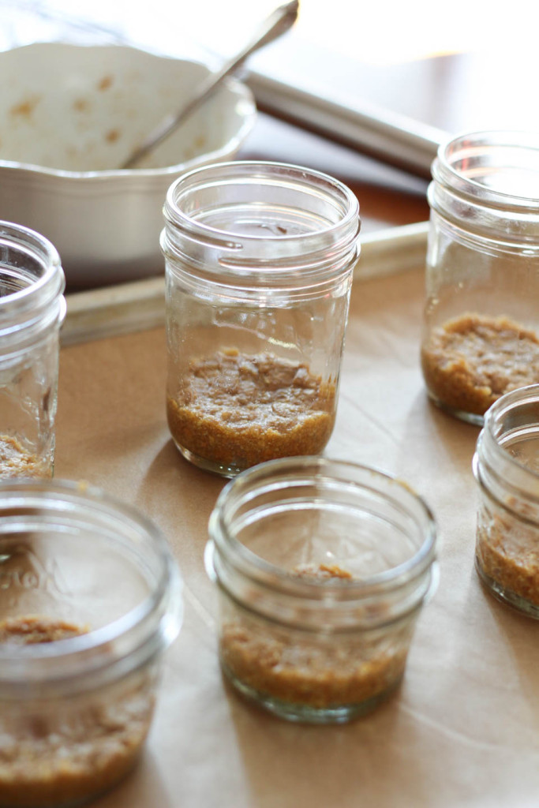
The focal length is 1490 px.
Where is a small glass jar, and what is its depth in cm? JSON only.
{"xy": [256, 309], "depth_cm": 53.5}
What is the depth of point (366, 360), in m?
0.630
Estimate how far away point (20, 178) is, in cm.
58.3
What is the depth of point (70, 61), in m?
0.681
